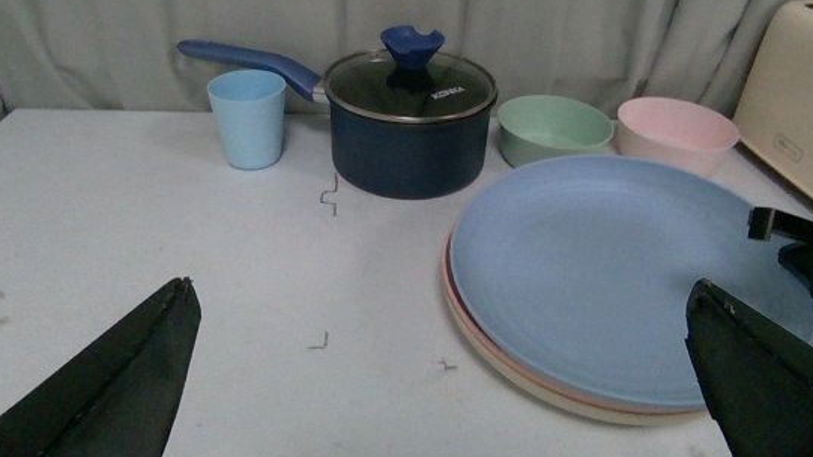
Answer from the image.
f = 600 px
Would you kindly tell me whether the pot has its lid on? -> Yes, the pot has its lid on.
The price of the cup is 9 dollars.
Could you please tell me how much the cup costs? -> 9 dollars
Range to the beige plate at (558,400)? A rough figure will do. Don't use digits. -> Three hundred sixty millimetres.
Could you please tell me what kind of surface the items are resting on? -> A white tabletop with some marks
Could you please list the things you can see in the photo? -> Cup, lidded pot, two bowls, stacked plates, cream-coloured object, curtain, gripper fingers
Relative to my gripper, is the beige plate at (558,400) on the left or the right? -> Right.
